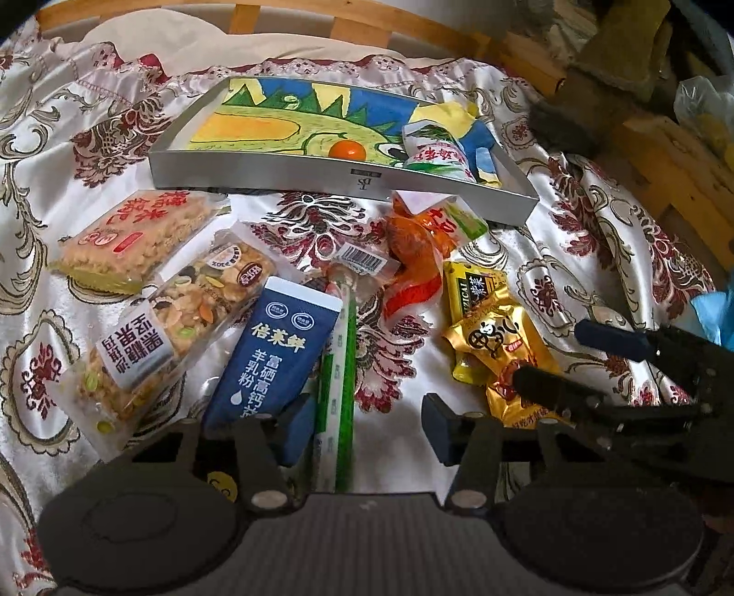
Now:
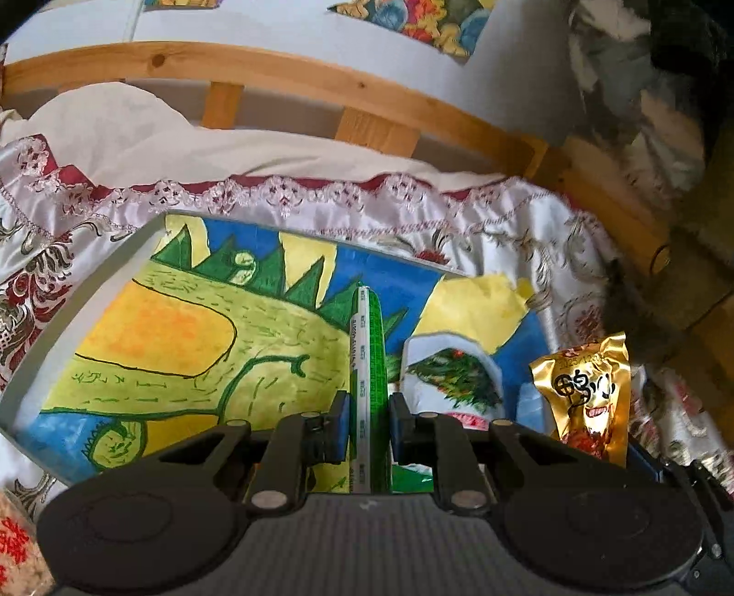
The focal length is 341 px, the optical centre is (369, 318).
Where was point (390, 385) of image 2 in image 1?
[397, 145]
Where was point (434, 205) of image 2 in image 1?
[407, 72]
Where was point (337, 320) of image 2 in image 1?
[357, 122]
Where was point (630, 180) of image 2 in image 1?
[552, 56]
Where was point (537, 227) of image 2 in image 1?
[480, 82]
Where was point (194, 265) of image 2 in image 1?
[256, 103]
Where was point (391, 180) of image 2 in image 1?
[376, 58]
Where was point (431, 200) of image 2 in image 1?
[405, 69]
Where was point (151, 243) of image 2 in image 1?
[221, 96]
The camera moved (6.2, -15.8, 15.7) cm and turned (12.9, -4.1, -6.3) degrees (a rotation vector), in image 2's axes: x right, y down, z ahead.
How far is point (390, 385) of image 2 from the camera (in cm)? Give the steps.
Same point in image 1: (397, 145)
Lens distortion: too large to triangulate
Depth by eye ≈ 23.5 cm
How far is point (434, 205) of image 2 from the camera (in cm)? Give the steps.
Same point in image 1: (407, 72)
Lens distortion: too large to triangulate
Depth by eye ≈ 37.7 cm
